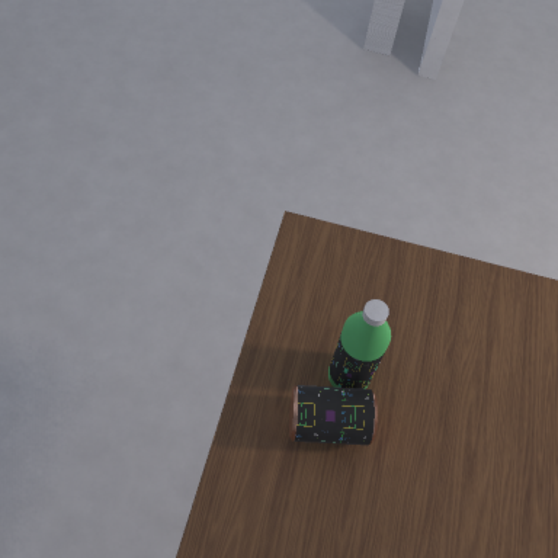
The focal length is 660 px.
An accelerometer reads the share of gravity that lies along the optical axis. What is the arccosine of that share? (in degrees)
32
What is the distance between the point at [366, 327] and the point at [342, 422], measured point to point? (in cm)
13.5
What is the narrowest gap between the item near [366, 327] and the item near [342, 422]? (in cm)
0.8
